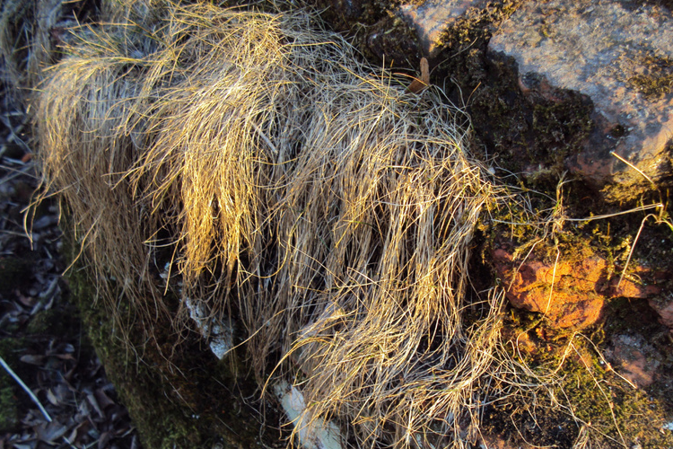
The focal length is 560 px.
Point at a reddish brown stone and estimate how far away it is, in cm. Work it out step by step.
Position in the image: (564, 287)
Edge pixels: (500, 278), (654, 293)
Size in the image = sqrt((654 - 500)^2 + (293 - 278)^2) = 155 px
Actual size: about 10.8 cm
Distance = focal length * actual size / size in the image = 560 * 10.8 / 155 = 39.0 cm
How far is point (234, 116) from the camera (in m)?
0.443
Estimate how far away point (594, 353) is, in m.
0.404
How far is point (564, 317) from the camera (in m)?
0.396
